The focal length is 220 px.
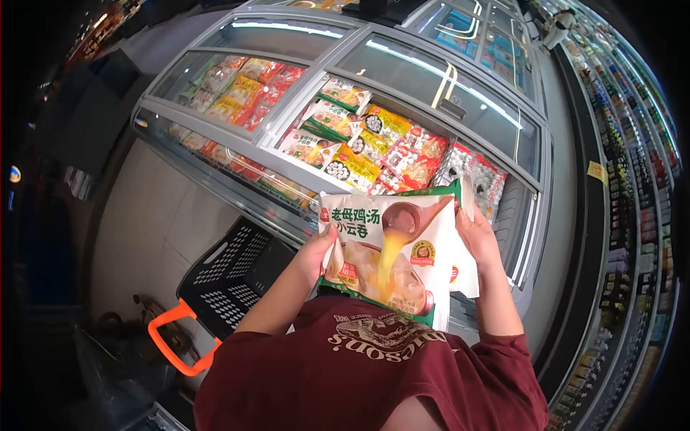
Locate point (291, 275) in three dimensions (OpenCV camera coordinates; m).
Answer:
(-0.090, 0.078, 0.335)

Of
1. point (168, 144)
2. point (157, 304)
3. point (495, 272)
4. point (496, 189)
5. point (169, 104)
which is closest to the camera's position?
point (495, 272)

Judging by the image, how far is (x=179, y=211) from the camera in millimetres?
1289

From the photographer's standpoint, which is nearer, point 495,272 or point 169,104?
point 495,272

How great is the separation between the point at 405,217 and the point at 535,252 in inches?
20.12

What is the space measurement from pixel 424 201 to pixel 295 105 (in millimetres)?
463

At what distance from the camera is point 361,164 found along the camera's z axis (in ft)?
2.87

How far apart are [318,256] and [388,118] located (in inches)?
31.17

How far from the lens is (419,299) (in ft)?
0.76

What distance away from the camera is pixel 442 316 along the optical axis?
229 mm

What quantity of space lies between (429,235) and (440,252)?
0.073 feet

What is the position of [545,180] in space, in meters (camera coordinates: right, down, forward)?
(0.629, -0.143, 0.489)

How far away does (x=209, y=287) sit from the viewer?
0.83 m

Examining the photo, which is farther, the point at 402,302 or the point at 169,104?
the point at 169,104

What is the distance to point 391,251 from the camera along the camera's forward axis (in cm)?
25.5

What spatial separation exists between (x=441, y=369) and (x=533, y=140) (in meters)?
0.83

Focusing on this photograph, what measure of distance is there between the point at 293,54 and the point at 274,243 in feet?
3.41

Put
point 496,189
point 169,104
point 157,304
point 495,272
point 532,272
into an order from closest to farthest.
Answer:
point 495,272 → point 532,272 → point 169,104 → point 496,189 → point 157,304

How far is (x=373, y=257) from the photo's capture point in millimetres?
271

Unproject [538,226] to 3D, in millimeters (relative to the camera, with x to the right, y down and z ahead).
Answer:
(552, 4, 469)

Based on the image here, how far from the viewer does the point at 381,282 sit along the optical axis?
10.37 inches

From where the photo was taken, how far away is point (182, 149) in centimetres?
65.8
